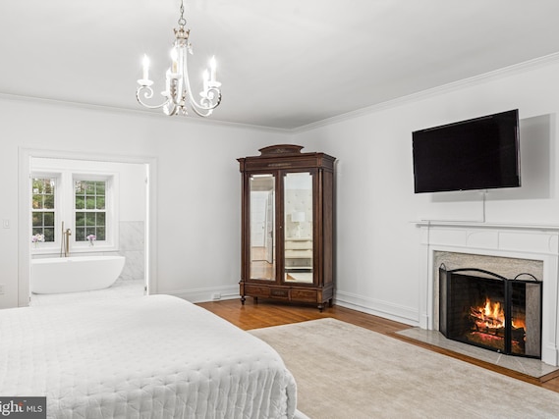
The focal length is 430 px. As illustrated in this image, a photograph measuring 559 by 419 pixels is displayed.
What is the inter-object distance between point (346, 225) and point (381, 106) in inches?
62.0

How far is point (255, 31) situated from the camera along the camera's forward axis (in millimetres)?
3061

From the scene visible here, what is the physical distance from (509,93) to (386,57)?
3.98 feet

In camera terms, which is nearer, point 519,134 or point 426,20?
point 426,20

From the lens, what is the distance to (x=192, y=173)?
19.4ft

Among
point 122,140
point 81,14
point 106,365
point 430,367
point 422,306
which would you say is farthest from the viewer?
point 122,140

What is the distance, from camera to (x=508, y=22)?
2849mm

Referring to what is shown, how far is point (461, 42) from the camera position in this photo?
3.21 m

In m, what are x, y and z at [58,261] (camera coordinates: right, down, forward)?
(-3.42, 0.81, 6.84)

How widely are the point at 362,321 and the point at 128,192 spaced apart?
510cm

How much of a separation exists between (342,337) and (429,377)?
1.15 meters

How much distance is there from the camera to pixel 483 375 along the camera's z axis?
3.16 meters

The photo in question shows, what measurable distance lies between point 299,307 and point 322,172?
69.4 inches

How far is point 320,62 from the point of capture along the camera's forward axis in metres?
3.69

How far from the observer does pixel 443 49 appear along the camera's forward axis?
3.35 meters

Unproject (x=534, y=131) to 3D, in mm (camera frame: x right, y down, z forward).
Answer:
(2146, -652, 3586)

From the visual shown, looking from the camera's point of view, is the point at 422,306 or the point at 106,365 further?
the point at 422,306

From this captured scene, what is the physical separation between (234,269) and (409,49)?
12.9ft

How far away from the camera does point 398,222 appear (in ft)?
16.1

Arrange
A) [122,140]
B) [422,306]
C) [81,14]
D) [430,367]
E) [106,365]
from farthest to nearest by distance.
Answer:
1. [122,140]
2. [422,306]
3. [430,367]
4. [81,14]
5. [106,365]

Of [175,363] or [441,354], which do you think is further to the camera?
[441,354]

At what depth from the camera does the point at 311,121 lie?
600cm

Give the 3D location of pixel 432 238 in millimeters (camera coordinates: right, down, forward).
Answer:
(1575, 303, 4414)
